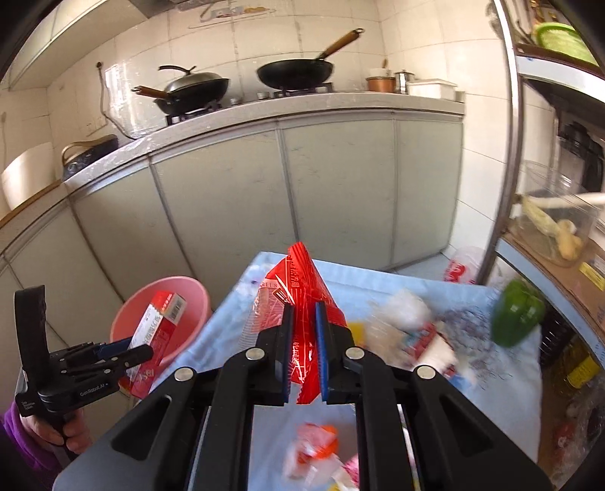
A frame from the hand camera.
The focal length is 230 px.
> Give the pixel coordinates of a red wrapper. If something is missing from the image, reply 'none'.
(298, 295)
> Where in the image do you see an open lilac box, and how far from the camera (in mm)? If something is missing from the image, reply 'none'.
none
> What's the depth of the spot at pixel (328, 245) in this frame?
852 mm
